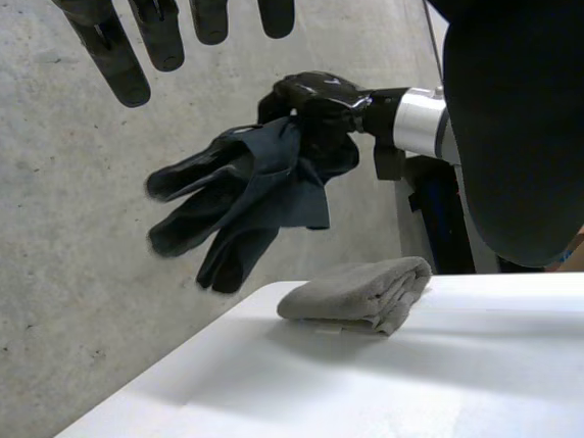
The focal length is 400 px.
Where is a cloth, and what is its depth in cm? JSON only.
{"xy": [373, 295], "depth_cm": 60.4}
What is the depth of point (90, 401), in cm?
64.3
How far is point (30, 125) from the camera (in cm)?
62.9
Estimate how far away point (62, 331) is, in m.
0.625
